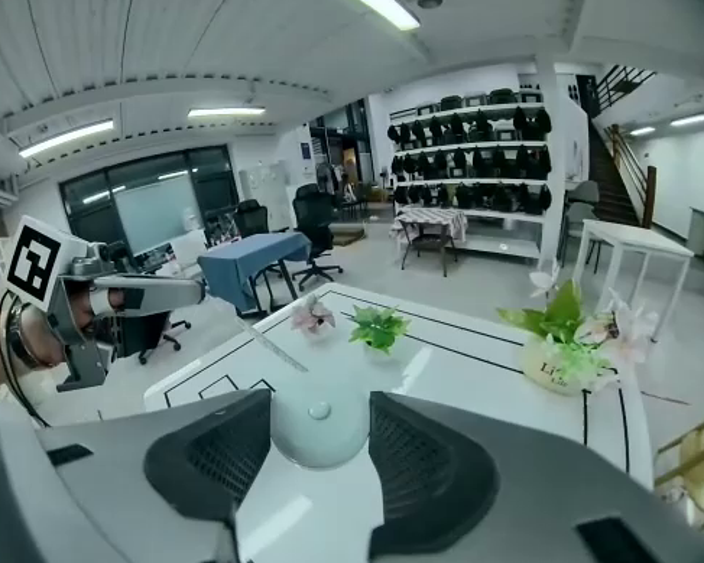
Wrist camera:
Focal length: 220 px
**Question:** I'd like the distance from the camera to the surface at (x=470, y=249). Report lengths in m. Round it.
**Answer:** 2.8

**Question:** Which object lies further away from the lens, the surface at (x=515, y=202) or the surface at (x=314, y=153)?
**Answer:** surface at (x=314, y=153)

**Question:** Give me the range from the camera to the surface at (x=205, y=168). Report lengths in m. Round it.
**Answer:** 3.8

